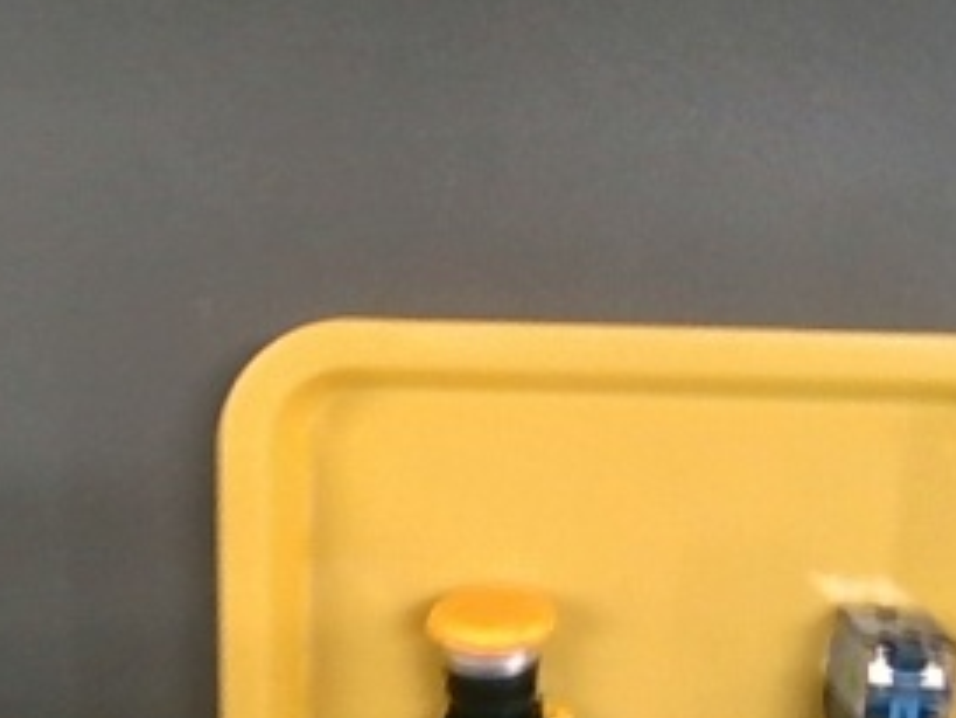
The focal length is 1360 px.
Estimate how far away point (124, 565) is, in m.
0.44
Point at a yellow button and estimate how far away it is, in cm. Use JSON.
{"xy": [481, 621], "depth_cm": 41.8}
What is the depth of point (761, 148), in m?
0.41
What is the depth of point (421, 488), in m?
0.43
